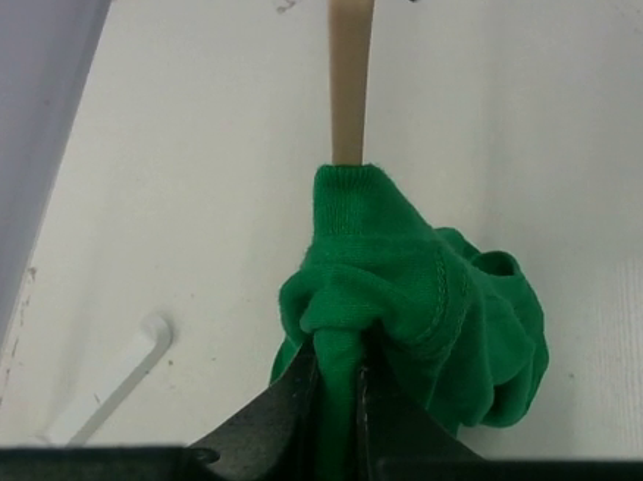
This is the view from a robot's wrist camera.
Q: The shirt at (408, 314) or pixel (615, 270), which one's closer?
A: The shirt at (408, 314) is nearer.
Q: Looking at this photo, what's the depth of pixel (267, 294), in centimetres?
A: Close to 56.9 cm.
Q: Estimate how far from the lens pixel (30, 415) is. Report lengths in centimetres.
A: I'd say 60.1 cm.
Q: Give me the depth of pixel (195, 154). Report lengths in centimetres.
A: Its depth is about 66.2 cm.
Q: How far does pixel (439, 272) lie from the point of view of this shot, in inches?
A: Its depth is about 5.3 in.
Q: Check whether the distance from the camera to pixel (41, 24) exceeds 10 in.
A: Yes
